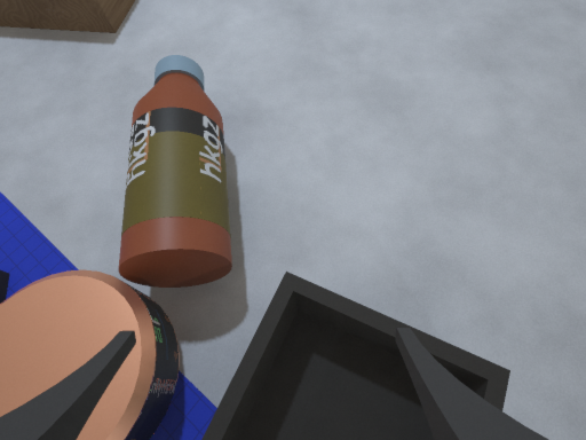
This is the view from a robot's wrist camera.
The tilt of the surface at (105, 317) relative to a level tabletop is 0°.
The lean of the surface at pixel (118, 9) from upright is 0°.
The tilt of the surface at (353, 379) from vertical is 90°.
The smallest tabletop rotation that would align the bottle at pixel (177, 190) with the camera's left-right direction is 82°.
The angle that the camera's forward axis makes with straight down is 27°.
